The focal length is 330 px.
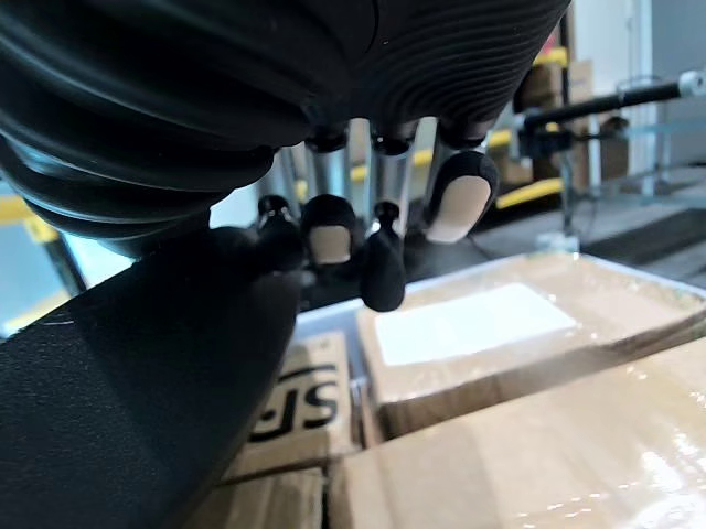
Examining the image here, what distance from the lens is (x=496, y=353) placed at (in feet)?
0.686

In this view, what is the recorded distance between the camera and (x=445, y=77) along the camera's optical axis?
71 millimetres

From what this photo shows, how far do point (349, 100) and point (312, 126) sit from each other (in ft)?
0.049

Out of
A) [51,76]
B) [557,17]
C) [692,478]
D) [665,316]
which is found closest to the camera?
[51,76]

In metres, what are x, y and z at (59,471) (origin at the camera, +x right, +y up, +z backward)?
(-0.072, -0.049, -0.084)

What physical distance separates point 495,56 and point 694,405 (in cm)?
17.5

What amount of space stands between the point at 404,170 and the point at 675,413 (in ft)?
0.518

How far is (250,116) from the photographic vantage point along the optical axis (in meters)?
0.057

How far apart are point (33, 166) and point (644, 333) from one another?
0.280 meters

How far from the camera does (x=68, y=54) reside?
37 millimetres

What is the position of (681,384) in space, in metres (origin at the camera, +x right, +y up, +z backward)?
(0.158, -0.049, -0.152)

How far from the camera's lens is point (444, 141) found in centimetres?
9.7

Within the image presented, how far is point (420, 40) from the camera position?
0.199 feet

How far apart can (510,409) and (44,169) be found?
0.640ft

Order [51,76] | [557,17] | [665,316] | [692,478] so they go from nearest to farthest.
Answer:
[51,76] < [557,17] < [692,478] < [665,316]

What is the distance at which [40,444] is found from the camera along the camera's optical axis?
8.5 centimetres

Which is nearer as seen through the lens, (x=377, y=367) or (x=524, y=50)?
(x=524, y=50)

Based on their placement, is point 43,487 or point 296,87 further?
point 43,487

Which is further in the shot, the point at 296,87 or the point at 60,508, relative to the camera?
the point at 60,508

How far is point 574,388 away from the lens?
16.8 centimetres

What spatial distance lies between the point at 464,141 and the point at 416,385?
14.7 cm

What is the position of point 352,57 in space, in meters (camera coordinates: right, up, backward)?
(0.002, 0.041, -0.061)

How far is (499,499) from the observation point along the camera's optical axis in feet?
0.418
